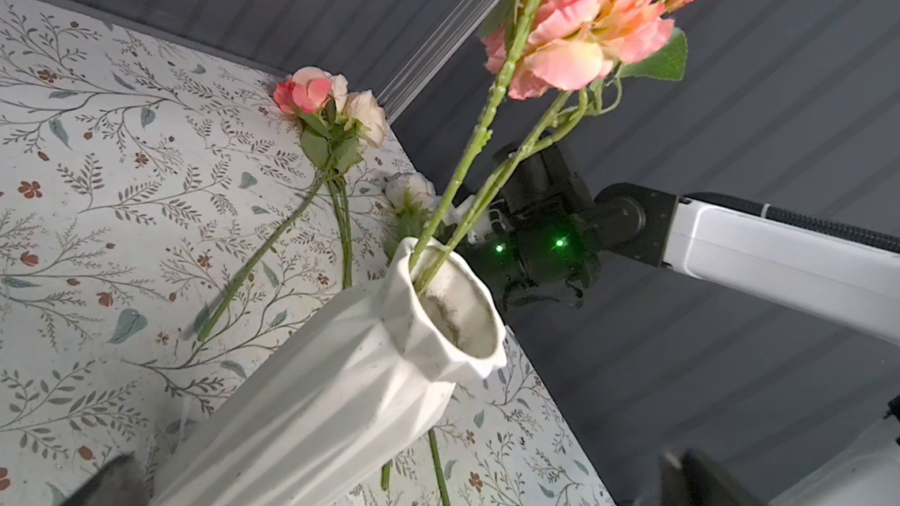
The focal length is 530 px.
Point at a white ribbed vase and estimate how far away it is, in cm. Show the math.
Position in the image: (327, 419)
Opposite edges: (268, 360), (366, 478)
Apparent size = sqrt((366 - 268)^2 + (478 - 360)^2) = 153 px
Actual size: about 7.4 cm
Depth = focal length * actual size / apparent size = 530 * 7.4 / 153 = 25.6 cm
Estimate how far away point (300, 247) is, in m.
0.59
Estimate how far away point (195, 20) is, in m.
0.72
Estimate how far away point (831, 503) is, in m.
0.37
